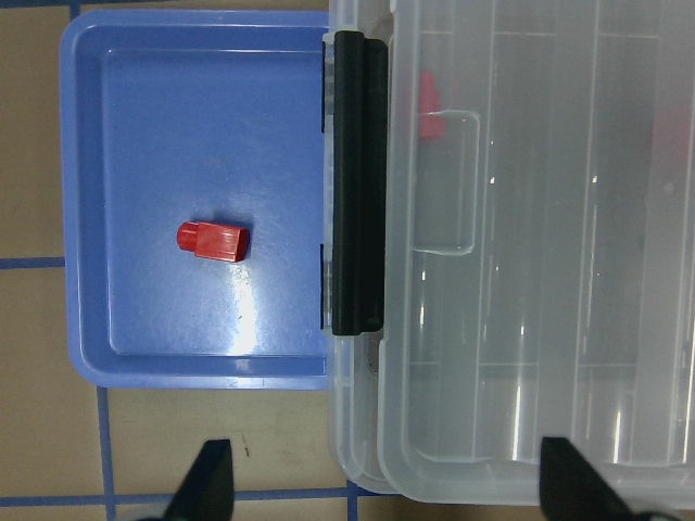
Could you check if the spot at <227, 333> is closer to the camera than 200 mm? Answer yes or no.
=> no
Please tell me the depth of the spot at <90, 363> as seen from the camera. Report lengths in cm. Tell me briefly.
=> Along the camera's viewing axis, the spot at <90, 363> is 45.5 cm out.
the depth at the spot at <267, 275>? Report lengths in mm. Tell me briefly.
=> The camera is separated from the spot at <267, 275> by 474 mm.
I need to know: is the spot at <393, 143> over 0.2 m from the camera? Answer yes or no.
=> yes
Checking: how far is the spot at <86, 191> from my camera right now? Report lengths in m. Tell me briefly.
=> The camera is separated from the spot at <86, 191> by 0.452 m.
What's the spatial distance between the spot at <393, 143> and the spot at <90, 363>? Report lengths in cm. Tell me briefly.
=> The straight-line distance between the spot at <393, 143> and the spot at <90, 363> is 34.6 cm.
